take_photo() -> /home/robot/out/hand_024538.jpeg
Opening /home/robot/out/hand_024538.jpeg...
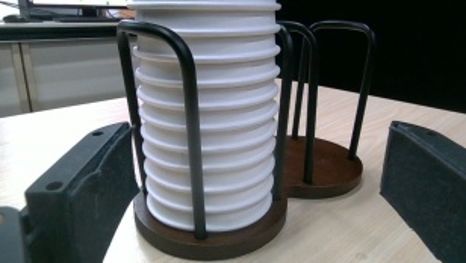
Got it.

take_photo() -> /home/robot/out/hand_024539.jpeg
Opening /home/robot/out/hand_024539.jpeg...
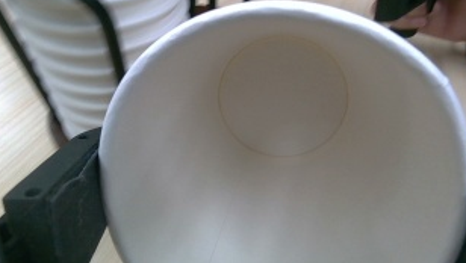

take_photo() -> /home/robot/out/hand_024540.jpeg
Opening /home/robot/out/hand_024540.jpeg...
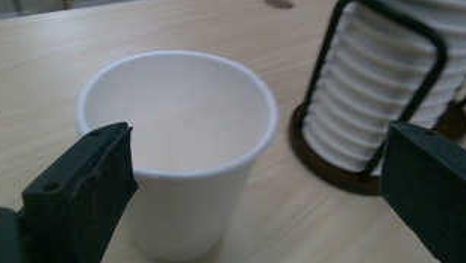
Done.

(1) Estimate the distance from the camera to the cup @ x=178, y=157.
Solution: 0.187 metres
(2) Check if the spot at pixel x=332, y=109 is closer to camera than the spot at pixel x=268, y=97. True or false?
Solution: false
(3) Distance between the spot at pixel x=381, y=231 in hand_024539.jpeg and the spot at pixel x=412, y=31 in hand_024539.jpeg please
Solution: 0.247 metres
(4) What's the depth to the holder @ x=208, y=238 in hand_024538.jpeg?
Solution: 0.189 metres
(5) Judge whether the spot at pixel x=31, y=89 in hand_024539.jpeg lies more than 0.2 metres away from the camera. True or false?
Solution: true
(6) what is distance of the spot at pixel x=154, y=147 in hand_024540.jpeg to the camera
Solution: 0.180 metres
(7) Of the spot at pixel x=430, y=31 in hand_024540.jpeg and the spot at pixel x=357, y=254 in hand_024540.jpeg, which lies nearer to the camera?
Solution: the spot at pixel x=430, y=31 in hand_024540.jpeg
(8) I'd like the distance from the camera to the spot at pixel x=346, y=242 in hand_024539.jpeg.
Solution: 0.087 metres
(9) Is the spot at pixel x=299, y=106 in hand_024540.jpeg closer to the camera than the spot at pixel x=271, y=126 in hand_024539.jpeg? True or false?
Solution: false
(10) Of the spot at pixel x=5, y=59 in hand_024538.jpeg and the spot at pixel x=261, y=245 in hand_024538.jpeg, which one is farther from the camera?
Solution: the spot at pixel x=5, y=59 in hand_024538.jpeg
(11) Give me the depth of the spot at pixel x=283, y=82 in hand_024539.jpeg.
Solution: 0.128 metres
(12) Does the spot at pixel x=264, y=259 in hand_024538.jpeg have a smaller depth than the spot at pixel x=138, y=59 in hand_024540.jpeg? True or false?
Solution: false
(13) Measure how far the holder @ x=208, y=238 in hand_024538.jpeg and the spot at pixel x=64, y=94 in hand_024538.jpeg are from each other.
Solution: 1.397 metres
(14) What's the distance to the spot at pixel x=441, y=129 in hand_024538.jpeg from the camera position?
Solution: 0.406 metres
